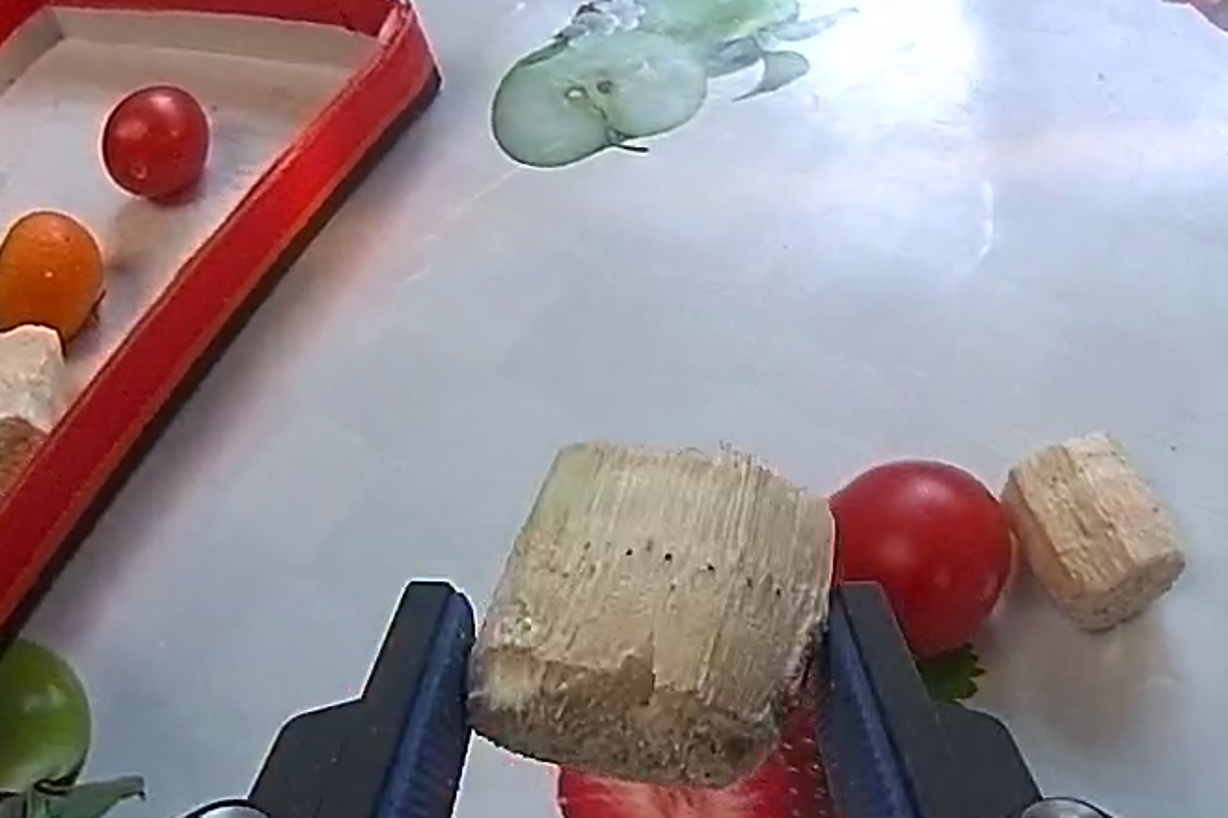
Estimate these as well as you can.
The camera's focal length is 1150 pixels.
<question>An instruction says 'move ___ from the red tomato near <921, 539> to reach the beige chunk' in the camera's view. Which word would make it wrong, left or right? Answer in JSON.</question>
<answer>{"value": "right"}</answer>
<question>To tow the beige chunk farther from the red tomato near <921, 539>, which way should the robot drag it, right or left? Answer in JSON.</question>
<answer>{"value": "left"}</answer>
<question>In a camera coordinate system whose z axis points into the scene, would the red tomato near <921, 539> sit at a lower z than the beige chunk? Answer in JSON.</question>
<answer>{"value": "no"}</answer>
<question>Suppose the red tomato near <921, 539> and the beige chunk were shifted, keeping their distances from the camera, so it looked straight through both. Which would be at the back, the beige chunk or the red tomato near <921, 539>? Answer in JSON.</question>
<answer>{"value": "the red tomato"}</answer>
